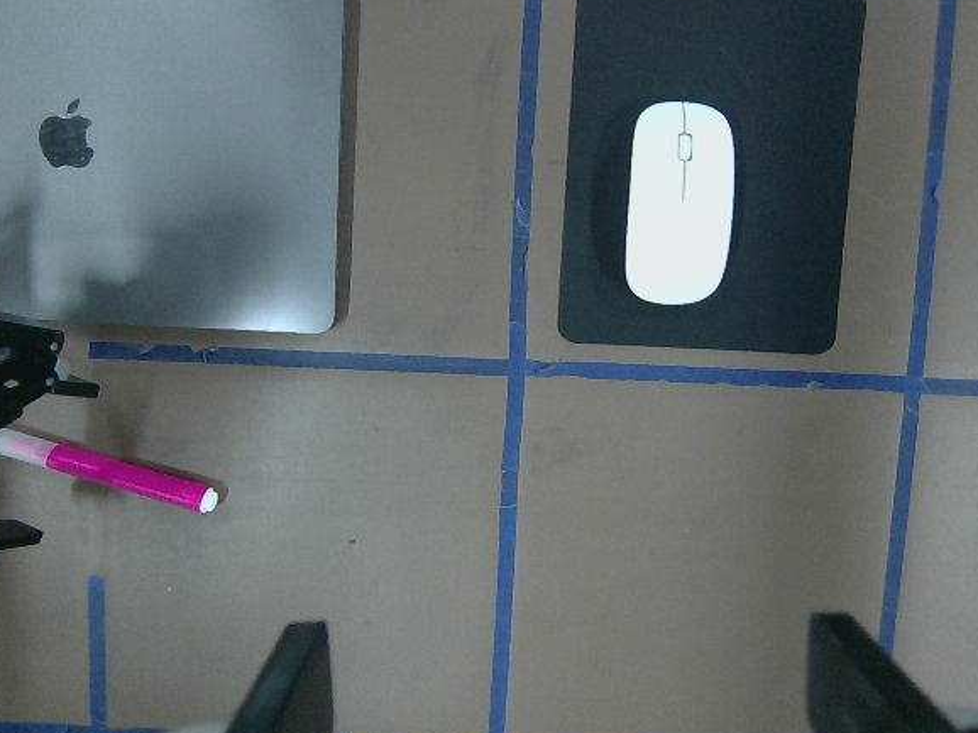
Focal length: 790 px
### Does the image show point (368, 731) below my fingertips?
yes

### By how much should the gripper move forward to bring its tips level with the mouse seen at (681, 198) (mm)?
288

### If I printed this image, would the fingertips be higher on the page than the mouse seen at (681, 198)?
no

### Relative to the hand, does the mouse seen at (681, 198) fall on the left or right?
right

